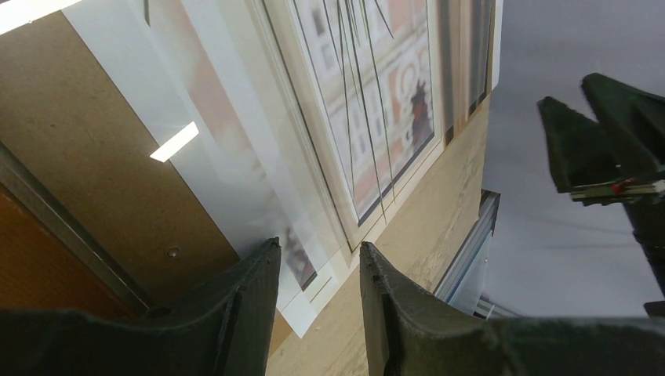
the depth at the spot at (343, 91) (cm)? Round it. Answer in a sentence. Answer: The camera is separated from the spot at (343, 91) by 15 cm.
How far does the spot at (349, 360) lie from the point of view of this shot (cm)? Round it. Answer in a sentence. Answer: The camera sees the spot at (349, 360) at a depth of 27 cm.
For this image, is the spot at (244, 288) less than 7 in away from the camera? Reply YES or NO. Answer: YES
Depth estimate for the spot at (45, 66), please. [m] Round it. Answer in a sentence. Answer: From where the picture was taken, the spot at (45, 66) is about 0.07 m away.
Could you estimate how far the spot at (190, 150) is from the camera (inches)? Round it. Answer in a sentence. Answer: From the viewpoint of this photo, the spot at (190, 150) is 4 in away.
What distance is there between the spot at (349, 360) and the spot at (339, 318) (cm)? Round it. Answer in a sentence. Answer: The direct distance between the spot at (349, 360) and the spot at (339, 318) works out to 6 cm.
